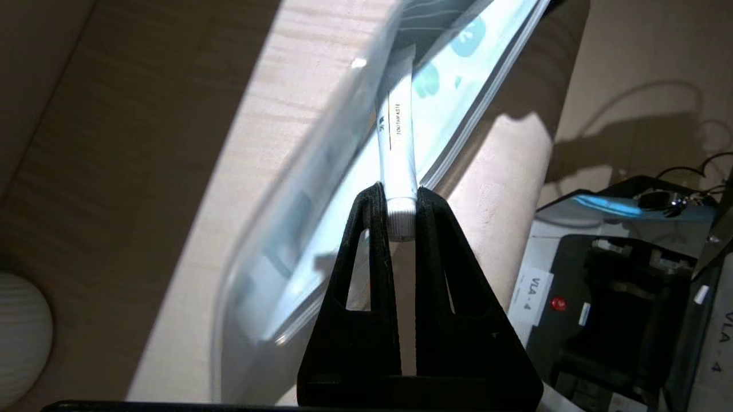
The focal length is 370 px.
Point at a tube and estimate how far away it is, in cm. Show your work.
Pixel: (395, 87)
Opposite edges: (378, 143), (413, 143)
Apparent size = 413 - 378 = 35 px
True size ≈ 1.2 cm
Distance from the camera = focal length × true size / apparent size = 370 × 1.2 / 35 = 12.7 cm
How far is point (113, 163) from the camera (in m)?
0.270
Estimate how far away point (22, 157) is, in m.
0.280
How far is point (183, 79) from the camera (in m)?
0.274
